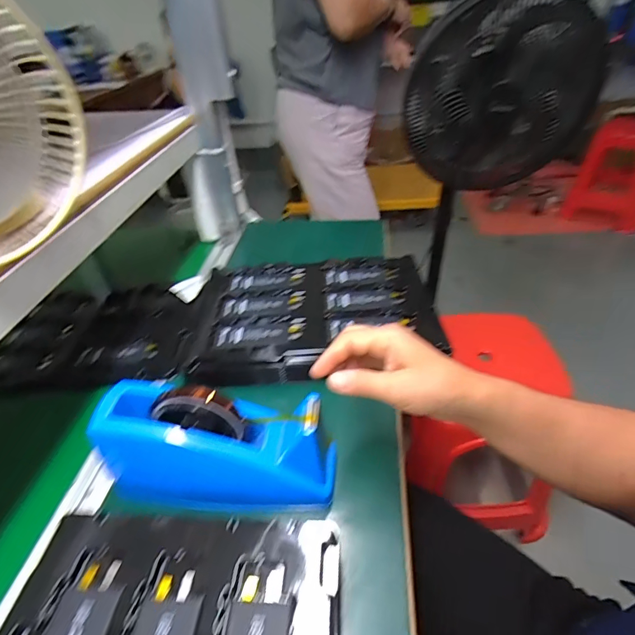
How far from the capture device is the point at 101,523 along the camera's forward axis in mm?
328

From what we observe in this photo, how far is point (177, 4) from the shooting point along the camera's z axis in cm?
57.1

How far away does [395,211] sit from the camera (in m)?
2.100

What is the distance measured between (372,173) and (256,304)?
239.0 centimetres

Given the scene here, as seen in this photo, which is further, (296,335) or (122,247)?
(122,247)

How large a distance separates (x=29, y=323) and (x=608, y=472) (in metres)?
0.776

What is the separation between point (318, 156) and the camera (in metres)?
1.171

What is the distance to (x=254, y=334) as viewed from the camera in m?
0.523

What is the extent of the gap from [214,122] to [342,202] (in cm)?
65.5

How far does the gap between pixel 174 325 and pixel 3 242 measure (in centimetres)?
27.1

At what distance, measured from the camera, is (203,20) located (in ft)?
1.864

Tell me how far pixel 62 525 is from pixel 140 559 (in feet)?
0.255

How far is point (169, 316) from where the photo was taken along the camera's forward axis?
23.81 inches

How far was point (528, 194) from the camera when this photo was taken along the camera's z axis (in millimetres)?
2196

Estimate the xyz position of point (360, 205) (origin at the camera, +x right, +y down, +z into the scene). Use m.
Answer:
(0.142, -0.372, 1.311)

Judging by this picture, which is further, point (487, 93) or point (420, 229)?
point (420, 229)

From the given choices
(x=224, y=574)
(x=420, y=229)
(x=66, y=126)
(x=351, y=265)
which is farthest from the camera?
(x=420, y=229)

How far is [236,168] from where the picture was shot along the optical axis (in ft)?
2.544

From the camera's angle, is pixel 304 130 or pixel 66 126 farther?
pixel 304 130

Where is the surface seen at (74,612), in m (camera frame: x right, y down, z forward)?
(-0.172, 0.209, 0.281)

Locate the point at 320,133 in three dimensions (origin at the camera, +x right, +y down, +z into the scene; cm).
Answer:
(0.7, -53.2, 114.5)

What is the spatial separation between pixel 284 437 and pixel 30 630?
220mm

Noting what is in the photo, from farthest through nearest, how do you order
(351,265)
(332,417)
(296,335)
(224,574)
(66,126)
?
(351,265), (296,335), (332,417), (66,126), (224,574)
